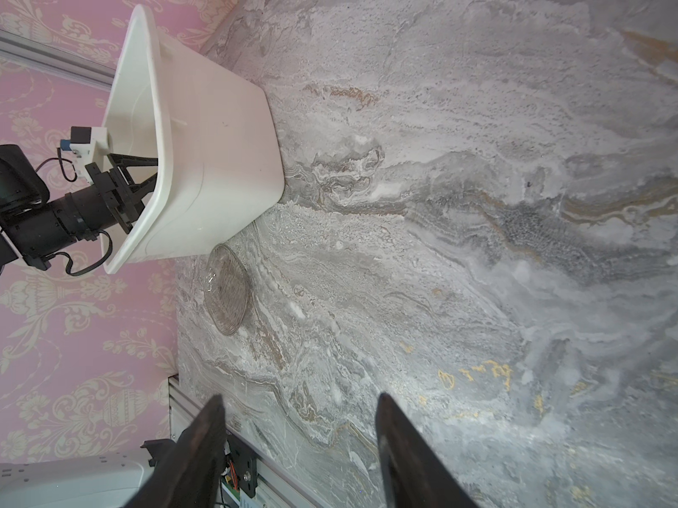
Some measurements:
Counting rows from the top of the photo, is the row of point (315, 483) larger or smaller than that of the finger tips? Larger.
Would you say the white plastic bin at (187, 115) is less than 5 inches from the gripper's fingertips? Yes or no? No.
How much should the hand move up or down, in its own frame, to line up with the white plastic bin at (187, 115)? 2.7 inches up.
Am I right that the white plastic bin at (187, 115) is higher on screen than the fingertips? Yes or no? Yes.
